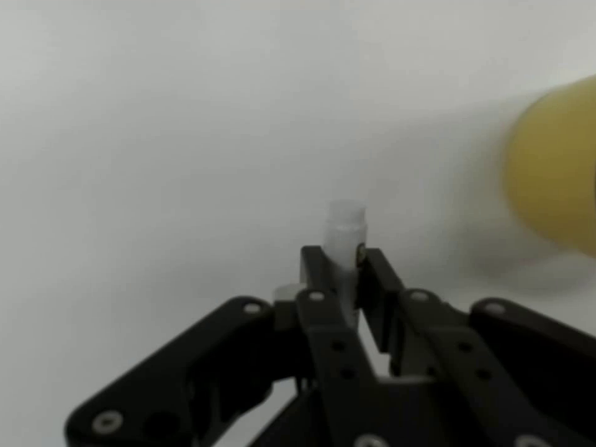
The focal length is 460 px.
Tell me which of pixel (212, 121) and the marker is more distant from the lens. It may not be in the frame, in which case answer none. pixel (212, 121)
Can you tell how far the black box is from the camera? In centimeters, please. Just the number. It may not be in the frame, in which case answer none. none
Find the depth of pixel (228, 29). In centimeters, please. Just the number. 23.5
